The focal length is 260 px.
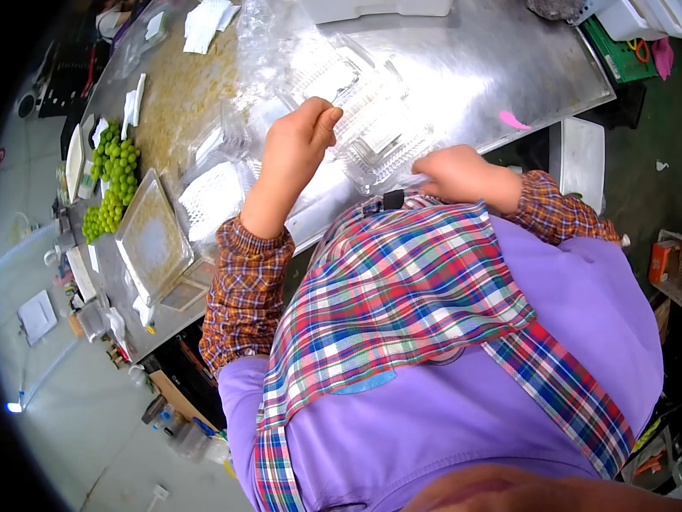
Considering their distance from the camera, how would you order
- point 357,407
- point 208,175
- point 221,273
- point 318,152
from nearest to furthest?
point 357,407 → point 318,152 → point 221,273 → point 208,175

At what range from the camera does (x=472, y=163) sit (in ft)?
0.934

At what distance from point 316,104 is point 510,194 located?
24.8 cm

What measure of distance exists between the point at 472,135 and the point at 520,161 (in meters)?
0.777

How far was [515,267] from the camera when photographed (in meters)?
0.162

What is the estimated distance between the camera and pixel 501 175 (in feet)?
0.872

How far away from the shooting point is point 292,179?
0.248m

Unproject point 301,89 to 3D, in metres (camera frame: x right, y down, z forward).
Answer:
(-0.088, -0.318, 0.428)

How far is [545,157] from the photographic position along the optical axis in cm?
79.7

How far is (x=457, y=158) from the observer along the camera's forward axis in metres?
0.295

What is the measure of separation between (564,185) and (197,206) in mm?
1177

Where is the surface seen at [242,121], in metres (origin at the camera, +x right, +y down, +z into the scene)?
(-0.215, -0.277, 0.468)

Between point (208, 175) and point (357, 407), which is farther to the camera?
point (208, 175)

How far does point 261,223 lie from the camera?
26.3cm

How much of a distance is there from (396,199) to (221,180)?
0.308 metres

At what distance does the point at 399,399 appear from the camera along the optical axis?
147mm

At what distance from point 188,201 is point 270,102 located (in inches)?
10.18

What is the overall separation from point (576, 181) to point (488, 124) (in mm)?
778

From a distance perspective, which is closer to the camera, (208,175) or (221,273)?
(221,273)

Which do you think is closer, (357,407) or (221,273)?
(357,407)

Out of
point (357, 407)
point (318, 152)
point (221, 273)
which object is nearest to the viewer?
point (357, 407)

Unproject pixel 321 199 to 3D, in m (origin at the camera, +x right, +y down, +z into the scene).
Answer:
(-0.040, -0.109, 0.502)

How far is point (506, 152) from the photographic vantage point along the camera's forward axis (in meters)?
0.928
